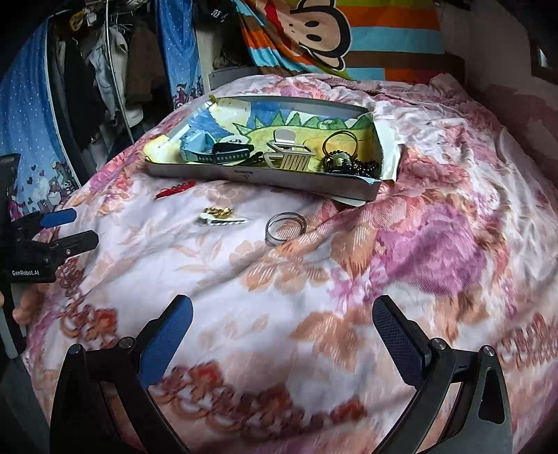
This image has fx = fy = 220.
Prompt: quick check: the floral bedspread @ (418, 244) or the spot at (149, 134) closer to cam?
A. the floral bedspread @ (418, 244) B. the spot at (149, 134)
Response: A. the floral bedspread @ (418, 244)

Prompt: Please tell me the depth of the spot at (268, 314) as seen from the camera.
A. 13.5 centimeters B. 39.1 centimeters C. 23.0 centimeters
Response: A. 13.5 centimeters

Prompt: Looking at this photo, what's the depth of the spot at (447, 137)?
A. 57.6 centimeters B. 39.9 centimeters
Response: B. 39.9 centimeters

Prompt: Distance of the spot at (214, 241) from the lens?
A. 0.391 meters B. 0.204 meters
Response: B. 0.204 meters

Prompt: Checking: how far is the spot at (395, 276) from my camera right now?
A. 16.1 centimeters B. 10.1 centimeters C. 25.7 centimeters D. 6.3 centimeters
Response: A. 16.1 centimeters

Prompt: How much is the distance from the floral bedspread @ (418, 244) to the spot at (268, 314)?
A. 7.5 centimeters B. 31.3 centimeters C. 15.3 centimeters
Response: C. 15.3 centimeters

